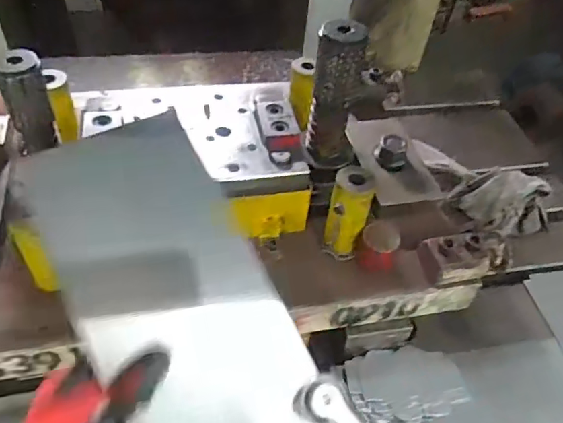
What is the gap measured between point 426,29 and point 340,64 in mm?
605

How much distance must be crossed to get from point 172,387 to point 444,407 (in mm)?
357

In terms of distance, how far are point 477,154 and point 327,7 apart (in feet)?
1.382

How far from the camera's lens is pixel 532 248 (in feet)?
2.666

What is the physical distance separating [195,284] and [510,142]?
2.737 feet

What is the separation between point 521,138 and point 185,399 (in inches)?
34.69

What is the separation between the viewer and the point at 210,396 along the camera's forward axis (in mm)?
322

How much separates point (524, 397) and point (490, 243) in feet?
0.635

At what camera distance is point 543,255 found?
0.816 m

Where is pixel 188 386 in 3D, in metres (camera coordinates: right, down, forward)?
(-0.057, 0.107, 0.320)

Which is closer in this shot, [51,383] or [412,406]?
[51,383]

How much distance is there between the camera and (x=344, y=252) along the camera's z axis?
572 millimetres

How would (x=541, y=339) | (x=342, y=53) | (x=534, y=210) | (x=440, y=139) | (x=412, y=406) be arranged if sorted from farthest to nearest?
(x=440, y=139)
(x=534, y=210)
(x=541, y=339)
(x=412, y=406)
(x=342, y=53)

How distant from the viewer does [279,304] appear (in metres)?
0.353

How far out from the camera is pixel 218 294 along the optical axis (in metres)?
0.349

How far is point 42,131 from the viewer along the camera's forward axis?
1.648 ft

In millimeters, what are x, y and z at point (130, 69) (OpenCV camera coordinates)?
(-377, -354, 1310)

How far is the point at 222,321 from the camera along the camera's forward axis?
0.340 m

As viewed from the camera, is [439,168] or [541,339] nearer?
[541,339]

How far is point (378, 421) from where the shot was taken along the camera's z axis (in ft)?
1.831

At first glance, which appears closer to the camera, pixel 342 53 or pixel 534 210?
pixel 342 53

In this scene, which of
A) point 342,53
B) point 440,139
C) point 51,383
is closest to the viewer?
point 51,383

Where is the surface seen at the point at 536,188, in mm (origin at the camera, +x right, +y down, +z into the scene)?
(368, -32, 754)
